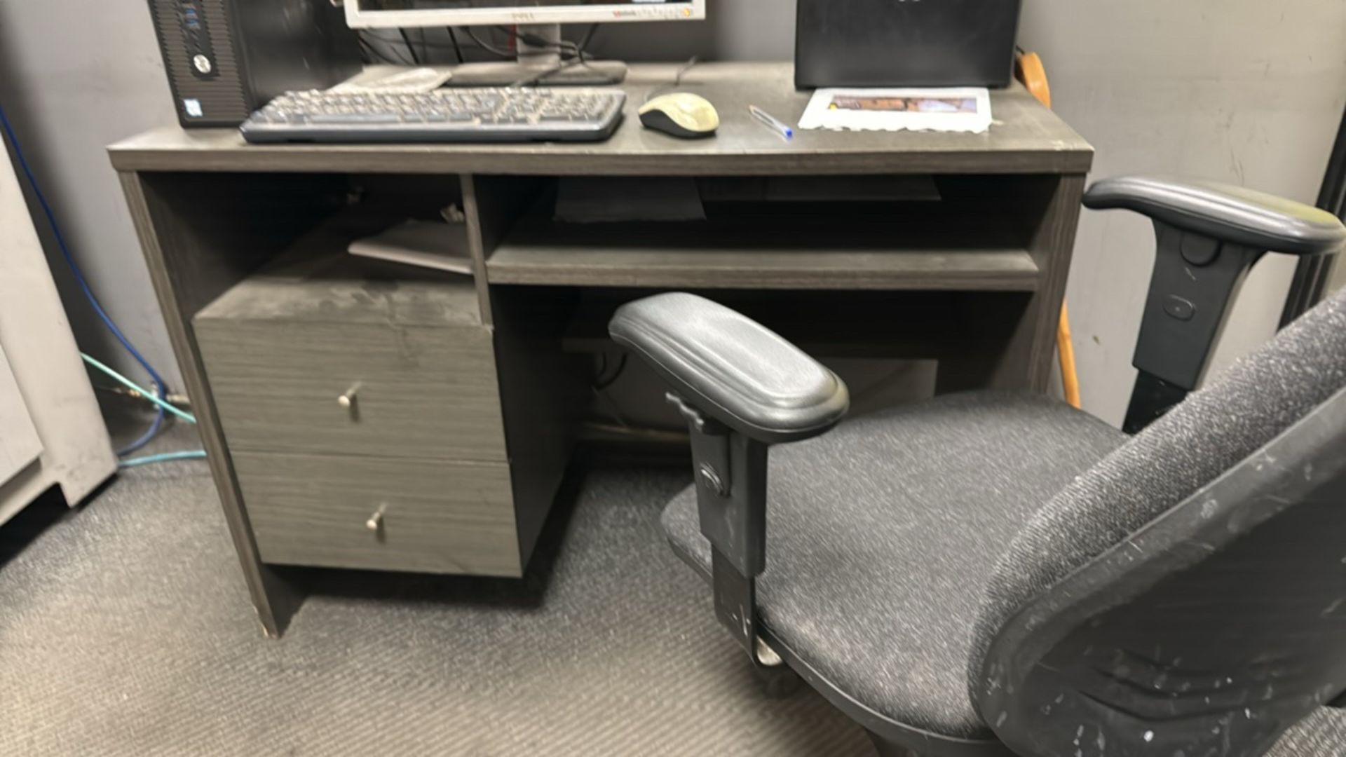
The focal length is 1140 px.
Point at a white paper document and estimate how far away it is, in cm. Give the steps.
Position in the image: (899, 109)
Edges: (804, 112), (990, 109)
Size in pixels = sqrt((990 - 804)^2 + (112 - 109)^2) = 186 px
True size ≈ 22.1 cm
Depth = focal length * true size / size in pixels = 1140 * 22.1 / 186 = 135.5 cm
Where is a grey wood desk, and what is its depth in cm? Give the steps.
Position in the image: (548, 279)
Edges: (185, 360), (1079, 198)
Size in pixels = sqrt((1079 - 185)^2 + (360 - 198)^2) = 909 px
True size ≈ 115.7 cm
Depth = focal length * true size / size in pixels = 1140 * 115.7 / 909 = 145.1 cm
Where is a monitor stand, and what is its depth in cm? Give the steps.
Position in the image: (538, 65)
Edges: (454, 68), (624, 64)
Size in pixels = sqrt((624 - 454)^2 + (68 - 64)^2) = 170 px
True size ≈ 24.1 cm
Depth = focal length * true size / size in pixels = 1140 * 24.1 / 170 = 161.6 cm
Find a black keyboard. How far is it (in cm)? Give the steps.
Position in the image: (440, 115)
Edges: (244, 123), (621, 112)
Size in pixels = sqrt((621 - 244)^2 + (123 - 112)^2) = 377 px
True size ≈ 43.1 cm
Depth = focal length * true size / size in pixels = 1140 * 43.1 / 377 = 130.3 cm
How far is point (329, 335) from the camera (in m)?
1.432
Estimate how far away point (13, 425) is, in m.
1.834
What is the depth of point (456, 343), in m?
1.419
